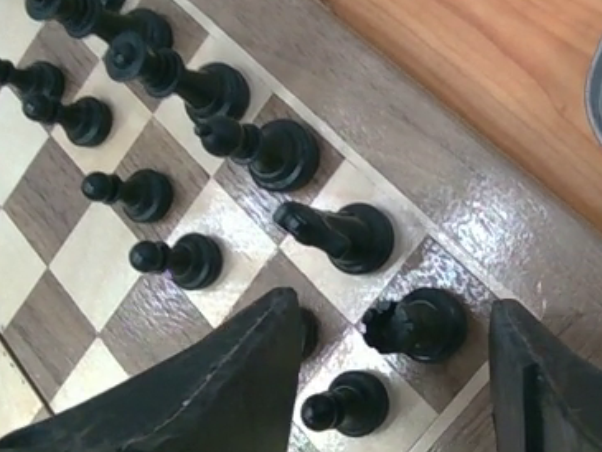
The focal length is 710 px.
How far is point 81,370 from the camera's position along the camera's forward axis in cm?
22.3

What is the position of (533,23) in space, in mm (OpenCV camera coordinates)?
(63, -55, 185)

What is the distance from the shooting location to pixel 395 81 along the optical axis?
178 millimetres

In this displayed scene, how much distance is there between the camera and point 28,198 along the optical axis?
0.800ft

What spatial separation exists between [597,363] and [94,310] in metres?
0.146

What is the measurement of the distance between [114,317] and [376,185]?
0.091 meters

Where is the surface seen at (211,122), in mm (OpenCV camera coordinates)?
(-19, -23, 164)

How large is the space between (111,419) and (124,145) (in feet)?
0.486

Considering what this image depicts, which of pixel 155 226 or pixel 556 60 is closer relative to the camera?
pixel 556 60

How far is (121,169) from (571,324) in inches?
5.54

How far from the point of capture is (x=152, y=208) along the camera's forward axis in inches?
8.22

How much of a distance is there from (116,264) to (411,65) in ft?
0.344

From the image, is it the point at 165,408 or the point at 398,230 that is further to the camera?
the point at 398,230

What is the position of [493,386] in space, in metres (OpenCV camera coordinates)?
(0.037, 0.031, 0.133)

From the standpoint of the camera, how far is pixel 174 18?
0.220 meters

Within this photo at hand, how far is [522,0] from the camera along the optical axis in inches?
7.38

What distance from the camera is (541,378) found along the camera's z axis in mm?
92

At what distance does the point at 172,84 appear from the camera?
0.600 ft

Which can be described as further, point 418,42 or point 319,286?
point 418,42

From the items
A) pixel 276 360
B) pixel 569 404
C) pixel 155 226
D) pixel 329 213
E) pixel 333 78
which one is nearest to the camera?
pixel 569 404

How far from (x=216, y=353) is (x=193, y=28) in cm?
13.0

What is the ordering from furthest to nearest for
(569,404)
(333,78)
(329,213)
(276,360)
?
(333,78), (329,213), (276,360), (569,404)

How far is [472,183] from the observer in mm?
164
